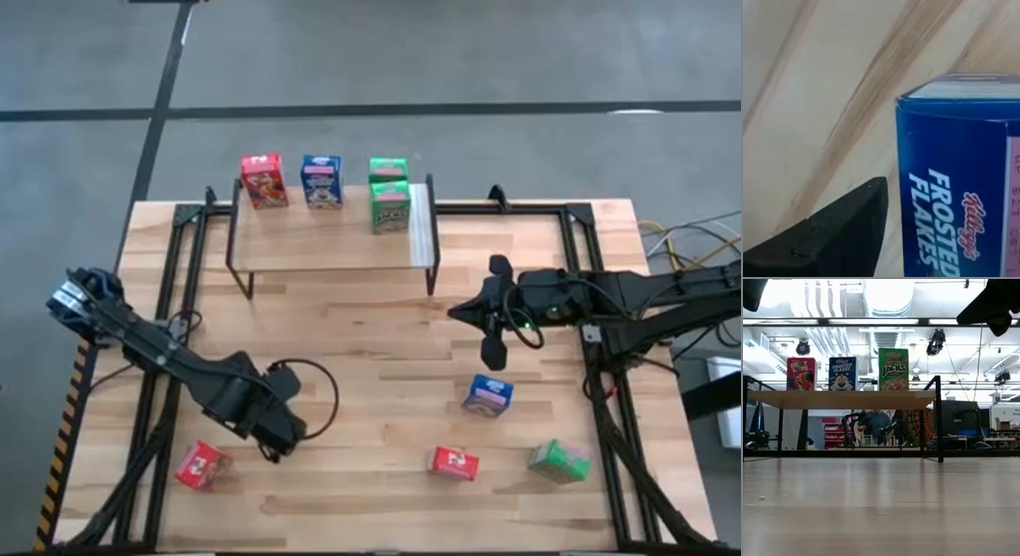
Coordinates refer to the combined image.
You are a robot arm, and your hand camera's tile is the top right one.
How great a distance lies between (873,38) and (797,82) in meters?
0.060

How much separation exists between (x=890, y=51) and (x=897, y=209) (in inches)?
4.30

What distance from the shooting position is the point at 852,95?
22.3 cm

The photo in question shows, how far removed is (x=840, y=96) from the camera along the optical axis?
0.225 meters

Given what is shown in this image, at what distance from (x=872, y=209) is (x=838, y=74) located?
0.146 m

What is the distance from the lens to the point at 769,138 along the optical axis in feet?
0.815

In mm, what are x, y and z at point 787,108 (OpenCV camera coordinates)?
(-63, -21, 238)

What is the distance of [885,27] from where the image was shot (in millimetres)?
205

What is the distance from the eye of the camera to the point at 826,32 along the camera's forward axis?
21.6 centimetres

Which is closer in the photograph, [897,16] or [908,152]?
[908,152]

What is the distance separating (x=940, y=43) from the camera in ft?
0.650

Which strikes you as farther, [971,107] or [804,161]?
[804,161]

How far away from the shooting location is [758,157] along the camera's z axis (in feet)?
0.837

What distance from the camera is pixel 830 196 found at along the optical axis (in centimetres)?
24.8

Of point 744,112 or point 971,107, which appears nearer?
point 971,107

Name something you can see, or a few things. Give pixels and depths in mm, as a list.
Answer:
- blue box [977, 192]: 88 mm

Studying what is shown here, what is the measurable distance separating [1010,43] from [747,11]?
168 millimetres

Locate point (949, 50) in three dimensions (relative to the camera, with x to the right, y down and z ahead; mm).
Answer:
(42, -54, 198)
